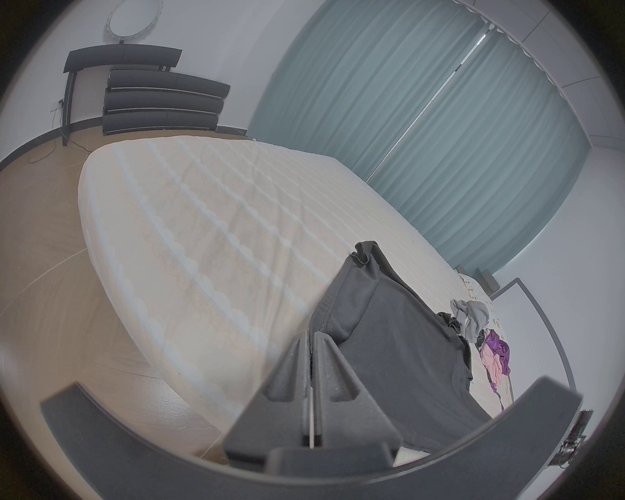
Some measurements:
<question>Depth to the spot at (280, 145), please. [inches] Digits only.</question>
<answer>70.0</answer>
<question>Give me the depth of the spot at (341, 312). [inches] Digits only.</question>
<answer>9.0</answer>
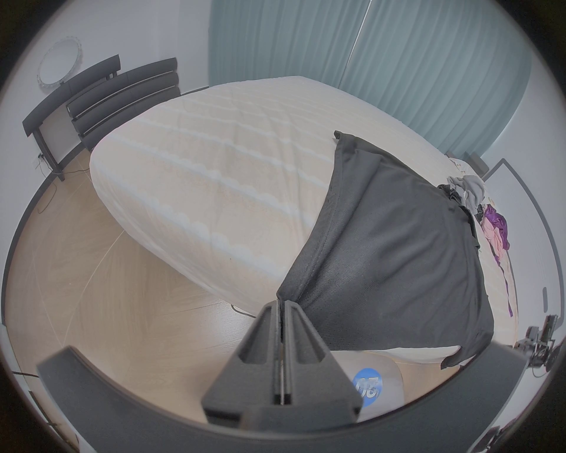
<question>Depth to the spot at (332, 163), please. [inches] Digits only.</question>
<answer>10.3</answer>
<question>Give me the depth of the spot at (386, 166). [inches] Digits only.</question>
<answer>11.0</answer>
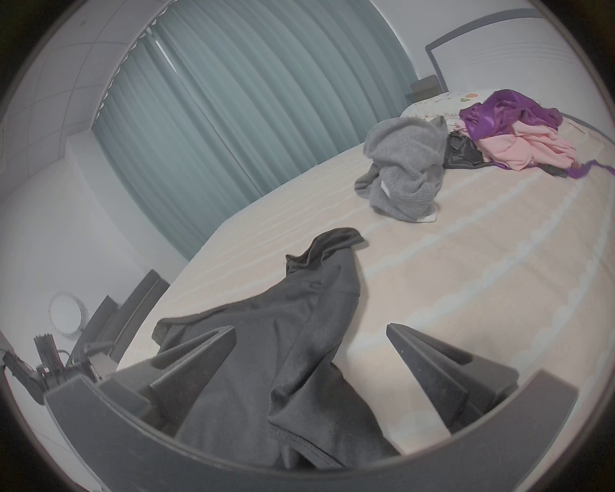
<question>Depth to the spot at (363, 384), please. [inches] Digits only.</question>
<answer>4.1</answer>
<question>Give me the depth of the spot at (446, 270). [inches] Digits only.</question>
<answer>5.2</answer>
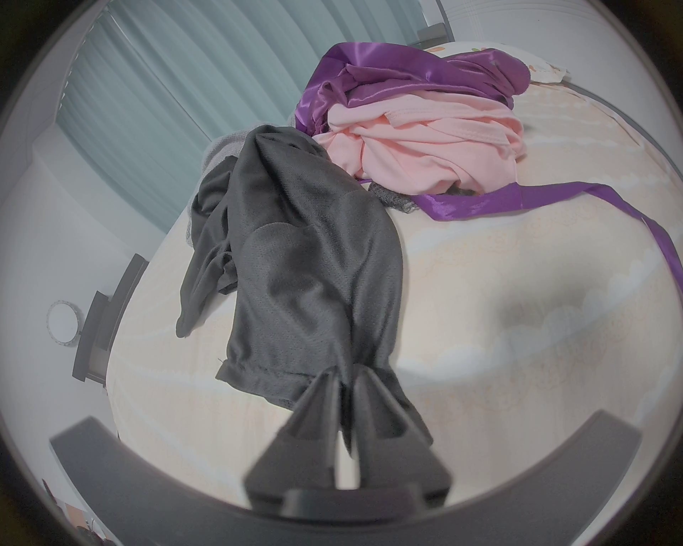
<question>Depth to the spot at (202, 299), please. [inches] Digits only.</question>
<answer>6.8</answer>
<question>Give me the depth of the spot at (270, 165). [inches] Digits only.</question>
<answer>5.5</answer>
